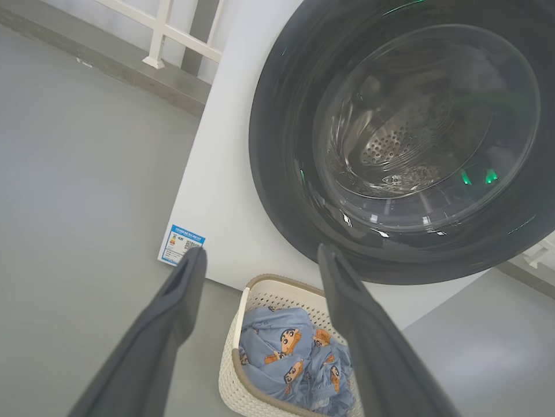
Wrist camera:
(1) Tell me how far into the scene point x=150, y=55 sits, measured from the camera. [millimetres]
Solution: 1058 millimetres
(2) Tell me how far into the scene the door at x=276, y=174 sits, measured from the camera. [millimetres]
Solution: 413 millimetres
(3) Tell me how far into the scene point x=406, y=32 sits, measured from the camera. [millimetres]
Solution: 326 millimetres
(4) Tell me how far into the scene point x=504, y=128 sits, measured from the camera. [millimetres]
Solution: 398 millimetres
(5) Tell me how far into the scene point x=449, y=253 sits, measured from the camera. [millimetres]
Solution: 466 millimetres
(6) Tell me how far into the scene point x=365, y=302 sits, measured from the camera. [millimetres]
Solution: 83 millimetres
